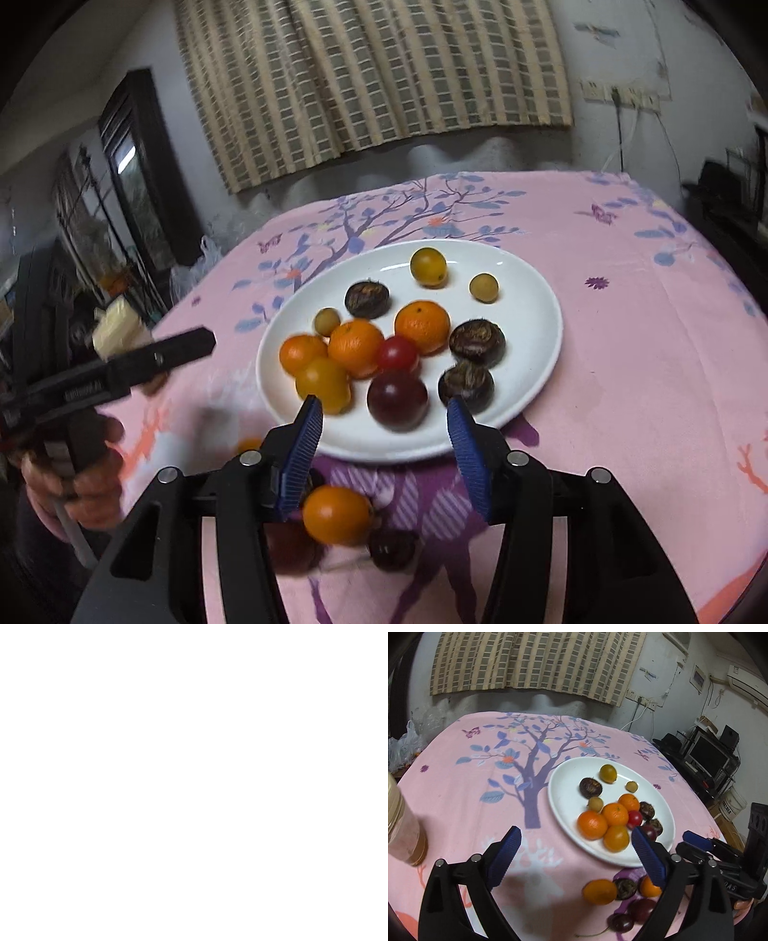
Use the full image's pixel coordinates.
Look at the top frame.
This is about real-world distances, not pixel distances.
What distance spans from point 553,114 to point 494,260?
30.24 inches

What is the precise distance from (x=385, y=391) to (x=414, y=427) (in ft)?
0.117

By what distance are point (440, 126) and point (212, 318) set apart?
0.850 metres

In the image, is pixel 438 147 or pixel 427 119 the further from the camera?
pixel 438 147

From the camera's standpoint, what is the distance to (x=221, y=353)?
1.064 ft

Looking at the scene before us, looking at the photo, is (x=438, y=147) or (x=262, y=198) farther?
(x=262, y=198)

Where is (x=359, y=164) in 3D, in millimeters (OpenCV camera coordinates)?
(-104, -622, 1006)

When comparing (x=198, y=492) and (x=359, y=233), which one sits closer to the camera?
(x=198, y=492)

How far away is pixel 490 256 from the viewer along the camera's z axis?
0.279 m

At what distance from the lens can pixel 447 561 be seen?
11.9cm

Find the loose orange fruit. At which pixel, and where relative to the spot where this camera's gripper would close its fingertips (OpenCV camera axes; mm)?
(337, 514), offset (-26, 60, 0)

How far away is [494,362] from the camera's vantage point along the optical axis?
20.9 cm

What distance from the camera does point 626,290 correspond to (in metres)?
0.215

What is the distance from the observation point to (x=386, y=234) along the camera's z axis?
0.433 m

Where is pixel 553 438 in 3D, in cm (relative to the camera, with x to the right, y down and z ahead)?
(10.4, 6.9, 15.3)

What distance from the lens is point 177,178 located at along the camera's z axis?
1.154 m

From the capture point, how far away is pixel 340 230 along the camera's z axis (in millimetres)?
491

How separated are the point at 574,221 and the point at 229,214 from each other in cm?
152.5
